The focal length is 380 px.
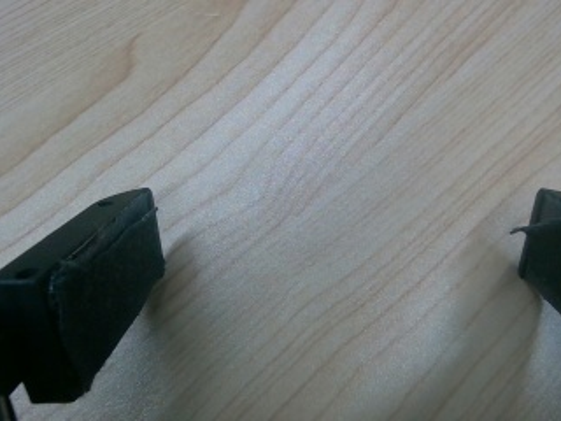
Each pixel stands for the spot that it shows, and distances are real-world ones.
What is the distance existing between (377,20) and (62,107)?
0.106 m

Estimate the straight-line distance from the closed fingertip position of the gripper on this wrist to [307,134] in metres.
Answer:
0.031

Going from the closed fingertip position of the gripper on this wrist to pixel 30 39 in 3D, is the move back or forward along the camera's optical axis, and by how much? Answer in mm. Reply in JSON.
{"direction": "forward", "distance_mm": 21}

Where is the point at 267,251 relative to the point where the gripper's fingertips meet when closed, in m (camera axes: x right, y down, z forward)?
(-0.023, 0.004, -0.010)

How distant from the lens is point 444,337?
0.091 metres

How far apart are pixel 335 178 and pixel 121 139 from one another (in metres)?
0.064

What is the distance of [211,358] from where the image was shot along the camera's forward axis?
0.304 feet

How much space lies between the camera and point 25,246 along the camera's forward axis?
0.345 ft

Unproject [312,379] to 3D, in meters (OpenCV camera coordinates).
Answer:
(0.008, 0.040, 0.090)

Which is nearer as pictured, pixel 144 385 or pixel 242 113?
pixel 144 385

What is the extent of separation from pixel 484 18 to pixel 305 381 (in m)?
0.131

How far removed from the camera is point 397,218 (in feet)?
0.337

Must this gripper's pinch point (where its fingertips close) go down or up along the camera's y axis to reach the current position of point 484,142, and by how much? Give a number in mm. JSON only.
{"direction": "up", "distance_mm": 27}

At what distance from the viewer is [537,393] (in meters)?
0.085

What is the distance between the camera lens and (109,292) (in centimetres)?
7.0

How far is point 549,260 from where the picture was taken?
0.074 meters

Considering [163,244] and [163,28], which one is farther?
[163,28]

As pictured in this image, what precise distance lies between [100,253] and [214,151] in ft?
0.175

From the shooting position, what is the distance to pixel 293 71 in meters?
0.122

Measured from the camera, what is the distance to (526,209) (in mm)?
102

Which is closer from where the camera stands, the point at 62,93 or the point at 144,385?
the point at 144,385

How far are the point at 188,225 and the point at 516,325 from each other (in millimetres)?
89

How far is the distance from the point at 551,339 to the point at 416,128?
0.067 metres

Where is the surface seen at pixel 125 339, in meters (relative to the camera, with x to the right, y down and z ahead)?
(-0.038, 0.031, 0.096)

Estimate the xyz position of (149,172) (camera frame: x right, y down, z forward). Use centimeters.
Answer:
(-3.7, -1.1, 11.1)
